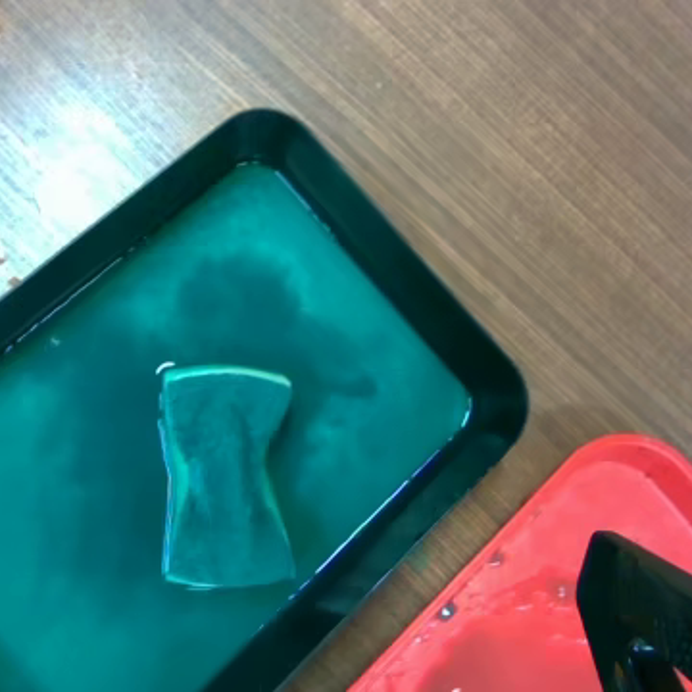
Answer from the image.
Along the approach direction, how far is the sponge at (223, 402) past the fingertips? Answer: 6.1 in along the approach axis.
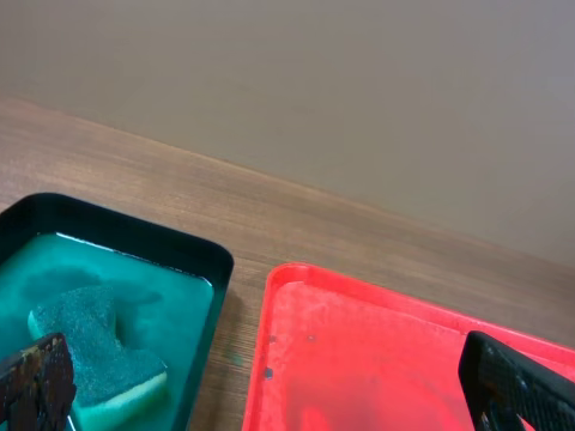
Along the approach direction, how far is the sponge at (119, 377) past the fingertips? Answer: 3.6 in along the approach axis.
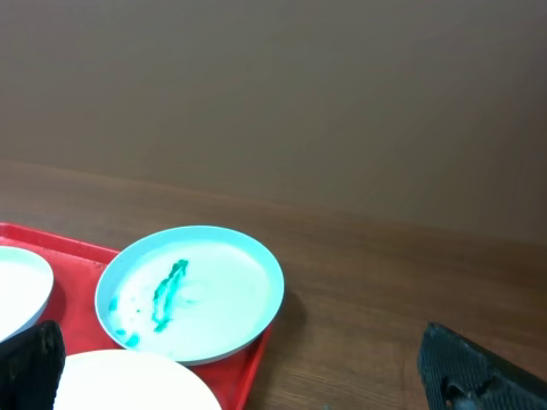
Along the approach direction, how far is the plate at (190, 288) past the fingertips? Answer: 9.7 in along the approach axis.
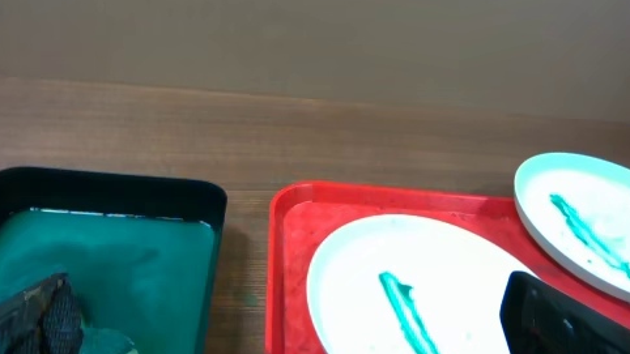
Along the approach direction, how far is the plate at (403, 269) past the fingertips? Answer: 7.5 in along the approach axis.
